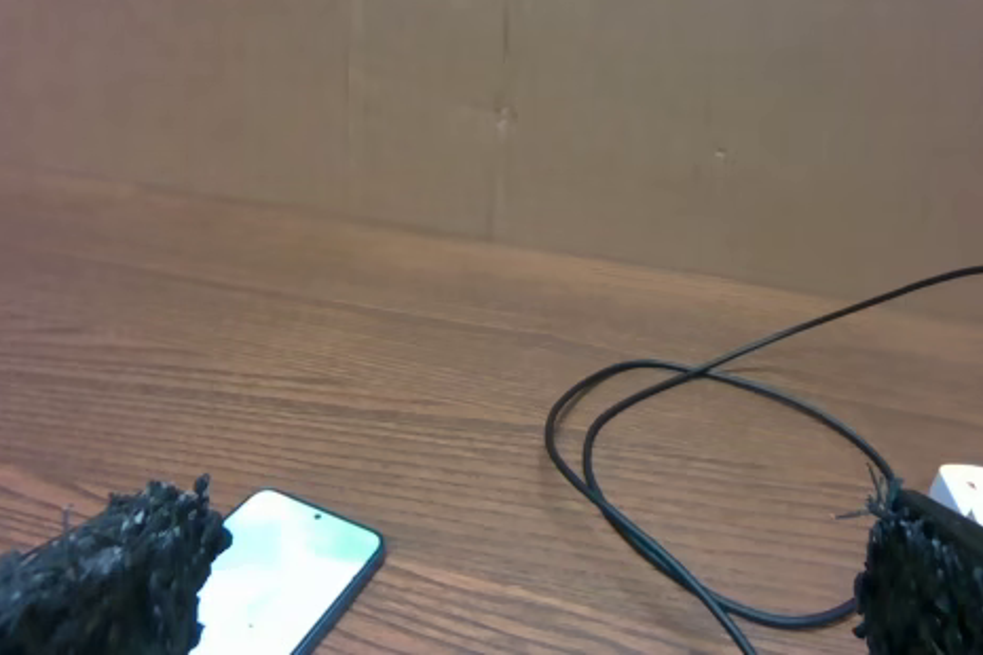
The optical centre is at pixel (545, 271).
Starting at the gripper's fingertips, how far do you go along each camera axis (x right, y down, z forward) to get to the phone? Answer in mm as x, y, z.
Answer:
[-106, 91, 202]
